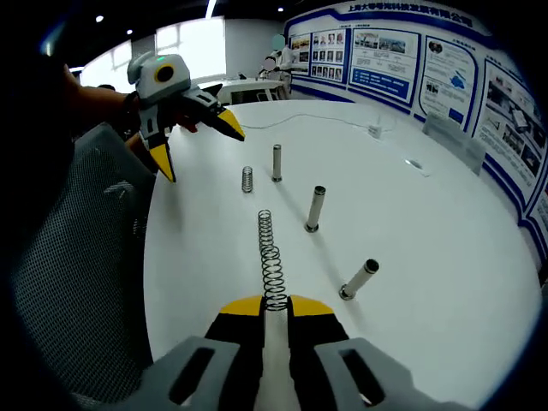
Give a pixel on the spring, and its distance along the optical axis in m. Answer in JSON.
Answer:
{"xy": [271, 274], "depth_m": 0.171}

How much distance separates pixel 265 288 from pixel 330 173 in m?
0.226

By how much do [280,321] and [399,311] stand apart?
12.5cm

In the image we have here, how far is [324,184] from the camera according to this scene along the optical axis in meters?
0.279

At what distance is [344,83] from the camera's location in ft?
7.331

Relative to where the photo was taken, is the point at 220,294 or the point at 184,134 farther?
the point at 184,134

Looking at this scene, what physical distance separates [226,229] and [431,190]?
41.4cm

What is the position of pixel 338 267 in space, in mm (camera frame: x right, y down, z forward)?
(65, 59, 178)

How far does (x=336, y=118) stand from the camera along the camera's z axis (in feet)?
1.890

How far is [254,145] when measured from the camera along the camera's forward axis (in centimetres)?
37.3

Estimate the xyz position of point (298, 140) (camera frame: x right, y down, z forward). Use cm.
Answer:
(4.9, -16.5, 39.8)

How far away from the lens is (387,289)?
0.155 metres

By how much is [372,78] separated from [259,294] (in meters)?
2.814

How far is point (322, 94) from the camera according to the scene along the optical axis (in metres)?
2.845

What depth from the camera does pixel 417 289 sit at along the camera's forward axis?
0.490 ft

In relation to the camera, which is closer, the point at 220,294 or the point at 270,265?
the point at 220,294

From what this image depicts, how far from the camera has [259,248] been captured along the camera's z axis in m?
0.194

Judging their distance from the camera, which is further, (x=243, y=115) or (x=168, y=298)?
(x=243, y=115)
